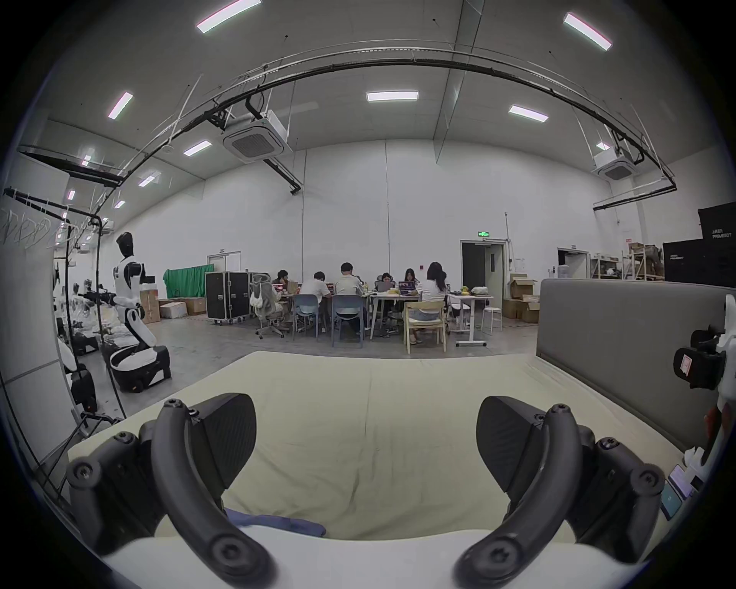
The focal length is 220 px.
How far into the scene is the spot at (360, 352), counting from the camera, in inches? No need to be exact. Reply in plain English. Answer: The distance from the camera to the spot at (360, 352) is 118 inches.
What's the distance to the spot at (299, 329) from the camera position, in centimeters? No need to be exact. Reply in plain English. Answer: Seen from the camera, the spot at (299, 329) lies at a depth of 430 centimeters.
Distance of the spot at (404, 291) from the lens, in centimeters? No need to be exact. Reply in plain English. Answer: In this image, the depth of the spot at (404, 291) is roughly 366 centimeters.
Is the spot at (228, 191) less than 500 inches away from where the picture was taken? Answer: Yes
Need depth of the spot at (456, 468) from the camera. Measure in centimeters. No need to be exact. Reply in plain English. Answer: The distance between the lens and the spot at (456, 468) is 44 centimeters.
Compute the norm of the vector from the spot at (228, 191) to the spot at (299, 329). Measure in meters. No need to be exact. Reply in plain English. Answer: From the spot at (228, 191) to the spot at (299, 329) it is 6.32 meters.
